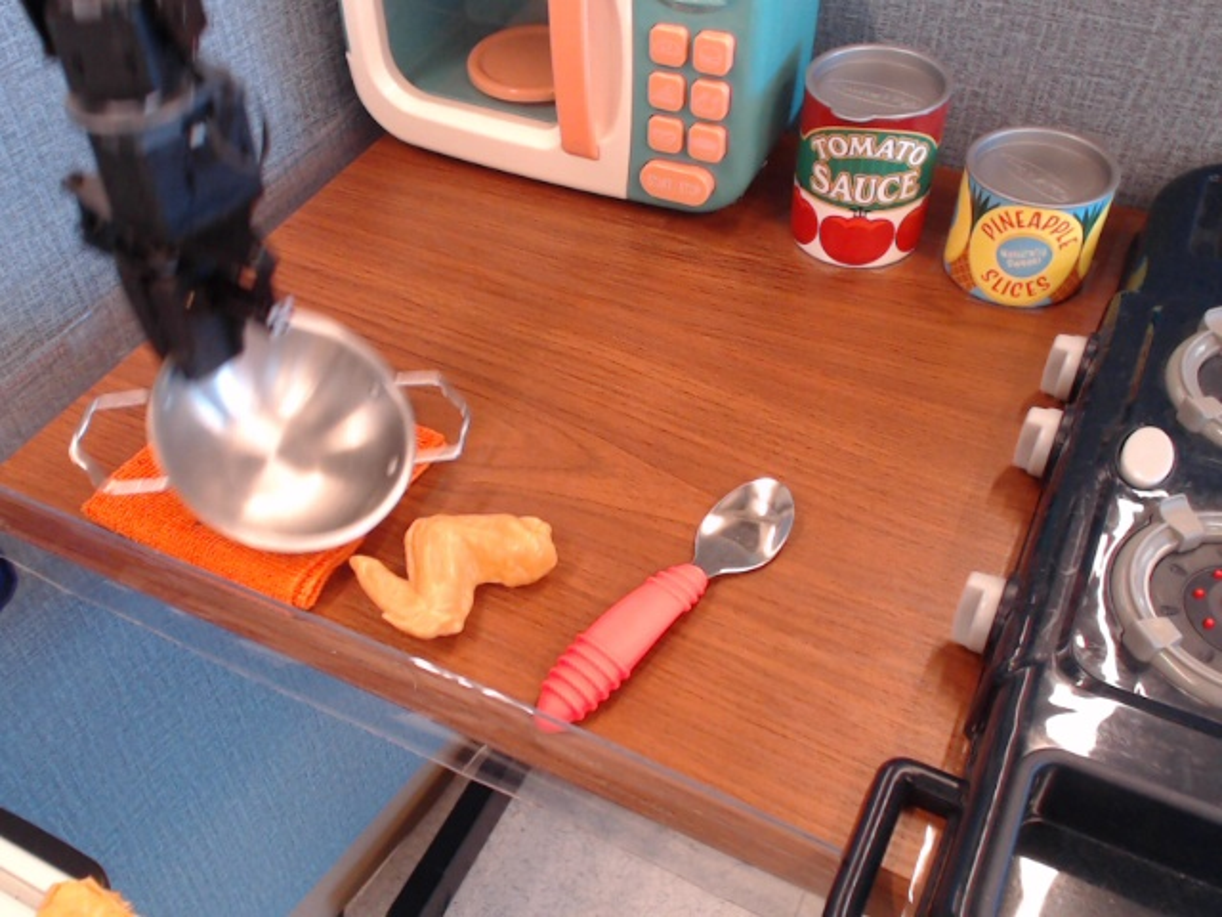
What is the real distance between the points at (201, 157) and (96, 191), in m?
0.052
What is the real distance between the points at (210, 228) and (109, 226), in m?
0.061
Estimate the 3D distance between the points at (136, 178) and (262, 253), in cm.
4.6
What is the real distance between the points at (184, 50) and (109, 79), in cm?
2.4
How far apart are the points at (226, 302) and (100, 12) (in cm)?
10.0
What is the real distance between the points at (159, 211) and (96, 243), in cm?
6.6
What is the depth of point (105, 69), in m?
0.355
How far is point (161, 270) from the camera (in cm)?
41.7
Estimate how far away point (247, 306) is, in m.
0.397
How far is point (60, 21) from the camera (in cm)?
34.5
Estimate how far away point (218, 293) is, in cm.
40.3
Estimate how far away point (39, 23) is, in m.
0.351
